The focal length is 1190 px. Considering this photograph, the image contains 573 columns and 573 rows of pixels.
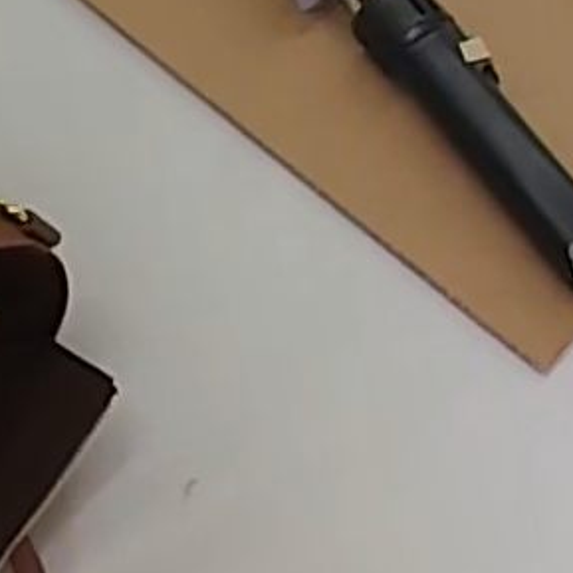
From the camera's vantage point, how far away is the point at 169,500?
1.491 feet

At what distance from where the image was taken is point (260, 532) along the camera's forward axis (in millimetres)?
457

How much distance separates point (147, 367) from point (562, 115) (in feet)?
0.77

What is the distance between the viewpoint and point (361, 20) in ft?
1.78

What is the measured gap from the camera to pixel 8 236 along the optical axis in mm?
420

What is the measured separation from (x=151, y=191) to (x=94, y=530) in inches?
5.84

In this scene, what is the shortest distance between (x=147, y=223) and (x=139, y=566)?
143mm

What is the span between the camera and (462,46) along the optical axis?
516 millimetres

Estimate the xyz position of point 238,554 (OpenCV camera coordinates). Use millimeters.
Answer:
(-18, 102, 454)

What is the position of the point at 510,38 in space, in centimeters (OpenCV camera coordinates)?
(11.1, -12.2, 58.2)

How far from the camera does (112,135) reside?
527 mm

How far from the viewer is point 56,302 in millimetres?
455

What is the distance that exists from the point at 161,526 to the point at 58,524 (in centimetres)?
3.8

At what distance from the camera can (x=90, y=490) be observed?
445 millimetres

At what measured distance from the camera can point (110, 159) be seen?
0.52 meters

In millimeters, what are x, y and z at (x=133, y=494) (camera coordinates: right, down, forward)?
(-58, 79, 452)
